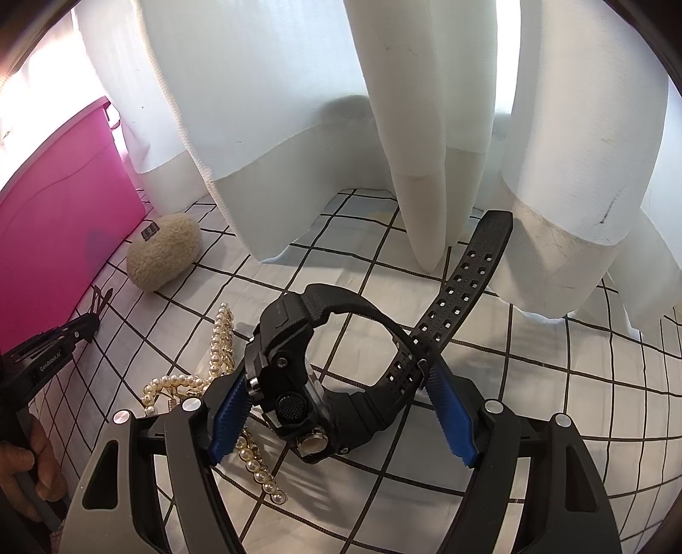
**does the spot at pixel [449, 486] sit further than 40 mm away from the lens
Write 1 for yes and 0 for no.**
1

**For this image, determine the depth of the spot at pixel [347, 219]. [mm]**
Close to 201 mm.

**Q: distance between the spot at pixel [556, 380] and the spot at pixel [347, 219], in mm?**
Roughly 186 mm.

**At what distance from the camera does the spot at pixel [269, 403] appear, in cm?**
About 8.5 cm.

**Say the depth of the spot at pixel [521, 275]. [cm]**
Roughly 11.9 cm from the viewpoint.

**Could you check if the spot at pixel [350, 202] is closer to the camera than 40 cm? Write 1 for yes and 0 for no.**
1

